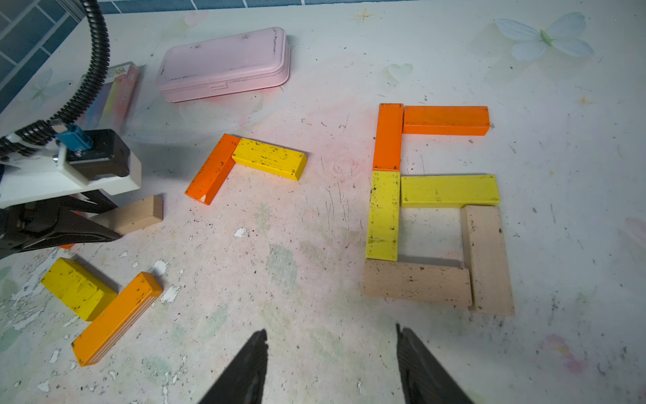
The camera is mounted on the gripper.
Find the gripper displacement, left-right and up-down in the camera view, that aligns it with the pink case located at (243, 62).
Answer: left: 12.1 centimeters, up: 11.8 centimeters
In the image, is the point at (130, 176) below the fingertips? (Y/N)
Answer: N
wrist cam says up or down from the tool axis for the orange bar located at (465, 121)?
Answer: up
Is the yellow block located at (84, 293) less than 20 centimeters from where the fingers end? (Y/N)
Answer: N
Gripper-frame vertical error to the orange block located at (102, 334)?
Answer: down: 11.6 centimeters
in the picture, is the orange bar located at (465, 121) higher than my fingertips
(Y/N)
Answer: Y
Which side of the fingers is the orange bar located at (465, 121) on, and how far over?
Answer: right: 15.3 centimeters
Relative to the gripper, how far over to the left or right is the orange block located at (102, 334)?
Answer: left: 22.5 centimeters
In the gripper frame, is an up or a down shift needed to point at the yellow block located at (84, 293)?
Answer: down
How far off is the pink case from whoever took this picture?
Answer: 32.2 centimeters
